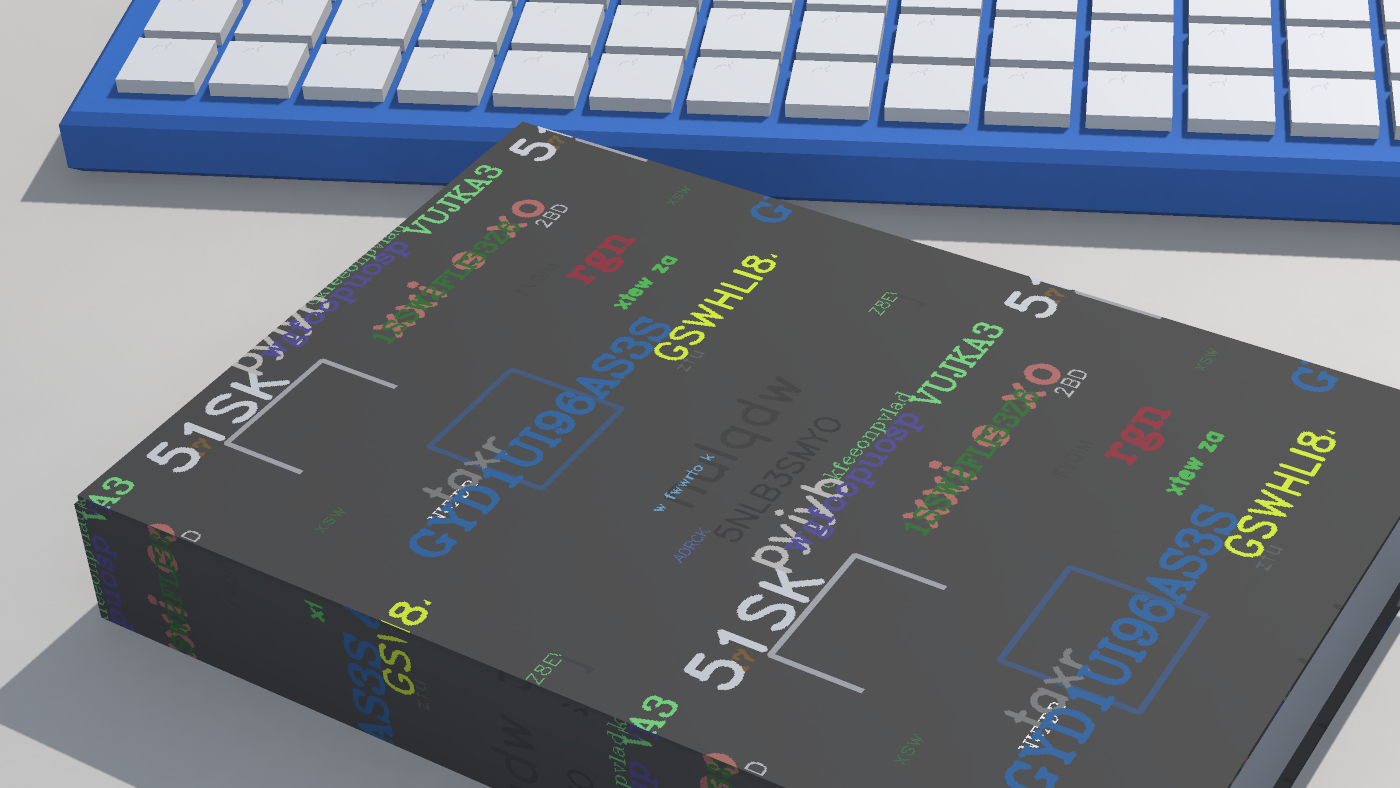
- what depth is the spot at pixel column 1021, row 521 at
Give it in centimetres. Round it.
= 42
- What depth would a depth sensor at the camera report for the spot at pixel column 249, row 282 (centimetres)? Round it.
= 52
- How far is the spot at pixel column 177, row 62 from where the picture was taken (centimetres)? Round it.
= 55
- Judge whether the spot at pixel column 1001, row 237 lies more than 100 cm away from the camera.
= No.
